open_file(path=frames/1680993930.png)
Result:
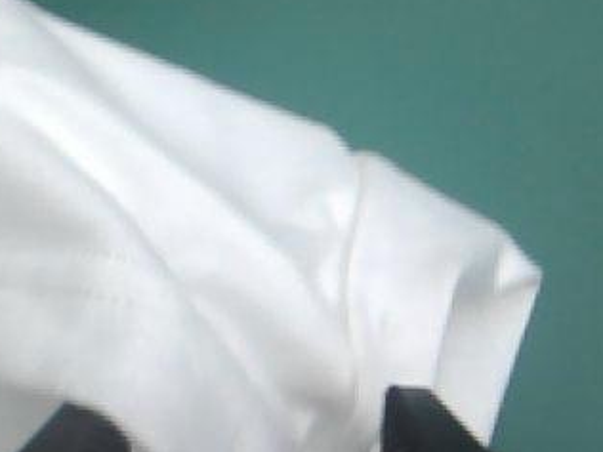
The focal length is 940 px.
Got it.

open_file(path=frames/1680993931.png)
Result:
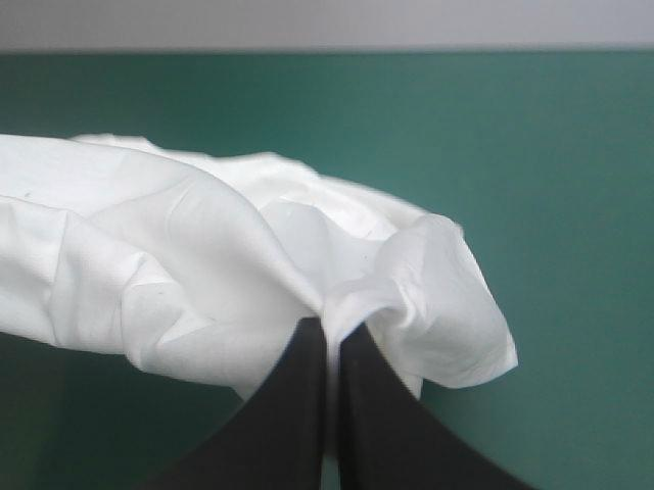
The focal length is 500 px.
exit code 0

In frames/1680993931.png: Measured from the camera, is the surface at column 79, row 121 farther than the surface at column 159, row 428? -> yes
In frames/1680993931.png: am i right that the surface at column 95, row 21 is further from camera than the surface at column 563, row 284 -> yes
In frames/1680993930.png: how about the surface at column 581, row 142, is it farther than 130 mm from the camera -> yes
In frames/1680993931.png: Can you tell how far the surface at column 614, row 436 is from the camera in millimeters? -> 333 mm
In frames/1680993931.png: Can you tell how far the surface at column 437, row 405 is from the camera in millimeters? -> 355 mm
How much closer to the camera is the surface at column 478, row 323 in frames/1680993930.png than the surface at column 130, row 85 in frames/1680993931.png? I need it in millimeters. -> 311 mm
